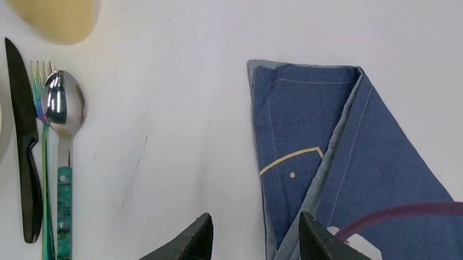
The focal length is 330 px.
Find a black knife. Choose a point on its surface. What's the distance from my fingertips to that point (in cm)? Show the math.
Where the fingertips would meet: at (251, 217), depth ≈ 14.9 cm
Black knife: at (20, 88), depth ≈ 34.0 cm
Forward = object depth - fingertip depth = 34.0 - 14.9 = 19.1 cm
Right of the fingertips ≈ -24.2 cm
Down from the fingertips ≈ -11.1 cm
Straight-line distance = √(forward² + right² + down²) = √(19.1² + (-24.2)² + (-11.1)²) = 32.8 cm
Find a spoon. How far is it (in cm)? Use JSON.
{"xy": [64, 104], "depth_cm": 32.2}
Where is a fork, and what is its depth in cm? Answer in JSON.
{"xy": [41, 71], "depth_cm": 35.0}
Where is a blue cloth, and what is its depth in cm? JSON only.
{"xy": [337, 161], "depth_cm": 40.1}
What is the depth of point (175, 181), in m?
0.358
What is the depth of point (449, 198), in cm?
42.5
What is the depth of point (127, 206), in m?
0.342
